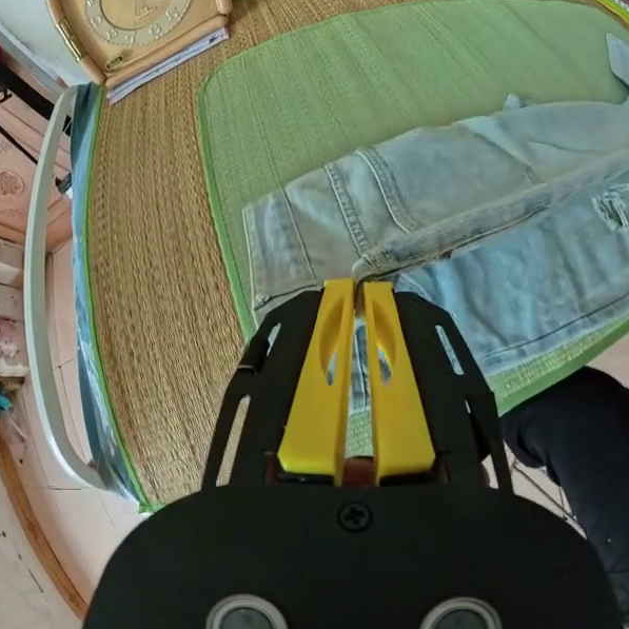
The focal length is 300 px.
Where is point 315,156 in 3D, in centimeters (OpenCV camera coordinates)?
(-0.4, -25.3, 43.8)

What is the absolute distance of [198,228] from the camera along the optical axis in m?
0.480

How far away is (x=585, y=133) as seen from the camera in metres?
0.328

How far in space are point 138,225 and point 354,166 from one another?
1.363 ft

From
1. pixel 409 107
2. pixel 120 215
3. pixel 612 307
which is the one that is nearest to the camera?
pixel 612 307

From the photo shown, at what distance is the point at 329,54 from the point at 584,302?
655mm

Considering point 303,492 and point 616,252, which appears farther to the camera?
point 616,252

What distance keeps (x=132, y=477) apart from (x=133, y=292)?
0.341 metres

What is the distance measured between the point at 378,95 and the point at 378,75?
0.186 ft

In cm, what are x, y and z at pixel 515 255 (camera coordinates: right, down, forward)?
(28.6, -8.3, 35.7)

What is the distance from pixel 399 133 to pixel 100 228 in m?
0.616

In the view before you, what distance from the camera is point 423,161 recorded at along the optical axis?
385 mm

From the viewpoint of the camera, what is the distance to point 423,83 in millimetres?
409

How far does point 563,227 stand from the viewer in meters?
0.342

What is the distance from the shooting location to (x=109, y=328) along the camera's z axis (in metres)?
0.499

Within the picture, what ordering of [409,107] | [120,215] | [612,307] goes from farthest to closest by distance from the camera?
[120,215] → [409,107] → [612,307]

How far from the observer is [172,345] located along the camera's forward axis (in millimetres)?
466

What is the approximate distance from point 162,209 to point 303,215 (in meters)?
0.289

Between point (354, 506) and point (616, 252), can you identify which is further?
point (616, 252)

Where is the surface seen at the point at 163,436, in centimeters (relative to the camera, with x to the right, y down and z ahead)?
(-25.9, 20.7, 45.4)

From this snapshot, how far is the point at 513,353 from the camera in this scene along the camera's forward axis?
0.338 meters

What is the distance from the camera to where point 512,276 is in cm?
35.4

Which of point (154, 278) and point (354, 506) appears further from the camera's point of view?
point (154, 278)
